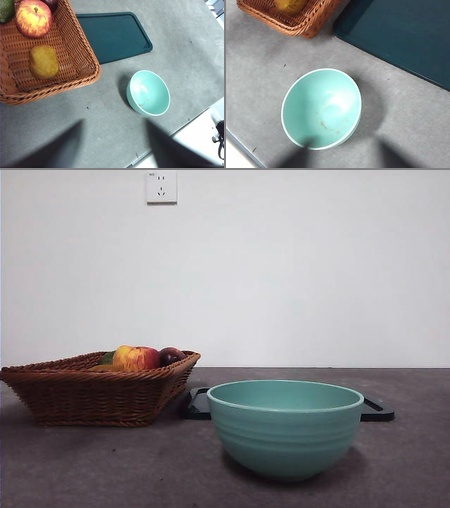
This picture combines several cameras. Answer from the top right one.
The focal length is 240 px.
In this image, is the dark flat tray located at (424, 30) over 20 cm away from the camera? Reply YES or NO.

YES.

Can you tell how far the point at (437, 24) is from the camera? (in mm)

391 mm.

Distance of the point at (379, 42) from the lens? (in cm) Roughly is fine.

41 cm.

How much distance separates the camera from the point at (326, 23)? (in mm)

467 mm.

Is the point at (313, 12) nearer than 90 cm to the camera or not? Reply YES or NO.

YES.

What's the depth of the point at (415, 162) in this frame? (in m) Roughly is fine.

0.32 m.

